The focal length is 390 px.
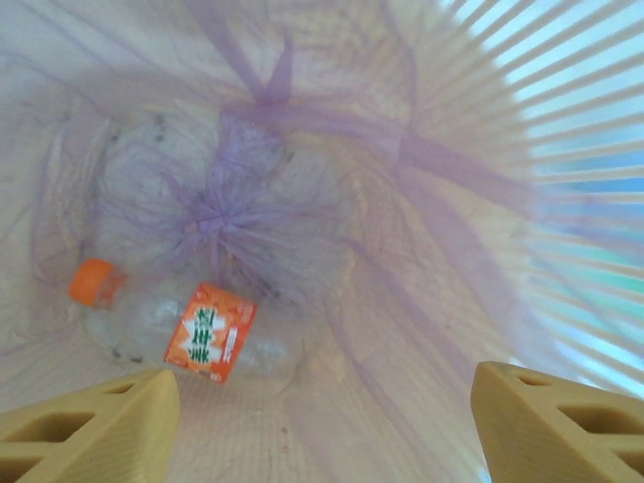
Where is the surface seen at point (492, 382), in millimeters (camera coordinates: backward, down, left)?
(-83, 31, -37)

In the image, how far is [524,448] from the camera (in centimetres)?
7.2

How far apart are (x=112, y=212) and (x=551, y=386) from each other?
0.290 metres

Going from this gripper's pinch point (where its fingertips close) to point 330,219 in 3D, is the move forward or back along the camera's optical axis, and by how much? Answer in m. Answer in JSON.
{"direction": "forward", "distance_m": 0.217}

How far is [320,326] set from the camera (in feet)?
1.038

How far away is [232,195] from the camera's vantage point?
0.297 m

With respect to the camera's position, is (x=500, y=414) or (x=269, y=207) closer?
(x=500, y=414)

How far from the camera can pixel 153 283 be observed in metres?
0.286

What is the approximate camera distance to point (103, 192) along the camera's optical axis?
0.282m

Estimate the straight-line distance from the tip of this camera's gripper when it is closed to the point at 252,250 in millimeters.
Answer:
213

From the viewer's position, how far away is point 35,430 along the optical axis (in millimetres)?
69

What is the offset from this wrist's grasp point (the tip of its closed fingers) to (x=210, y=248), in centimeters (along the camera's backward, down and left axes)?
(-19.8, -2.7, 8.1)

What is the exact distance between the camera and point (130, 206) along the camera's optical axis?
0.938ft

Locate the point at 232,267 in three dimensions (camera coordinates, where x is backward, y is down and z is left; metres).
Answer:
(-0.303, 0.022, 0.065)

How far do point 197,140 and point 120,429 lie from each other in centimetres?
25.4

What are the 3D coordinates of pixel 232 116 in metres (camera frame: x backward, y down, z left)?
(-0.288, -0.090, 0.063)

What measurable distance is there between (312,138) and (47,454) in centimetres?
26.8

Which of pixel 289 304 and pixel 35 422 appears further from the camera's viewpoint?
pixel 289 304

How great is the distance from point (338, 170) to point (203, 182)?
4.04 inches

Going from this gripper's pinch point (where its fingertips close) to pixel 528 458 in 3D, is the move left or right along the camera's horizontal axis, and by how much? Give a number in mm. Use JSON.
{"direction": "right", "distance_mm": 37}

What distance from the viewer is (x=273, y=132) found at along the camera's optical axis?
0.956 feet

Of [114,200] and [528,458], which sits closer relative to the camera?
[528,458]

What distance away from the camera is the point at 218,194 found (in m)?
0.293

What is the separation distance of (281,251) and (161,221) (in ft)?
0.298

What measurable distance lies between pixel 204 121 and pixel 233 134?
0.023 meters
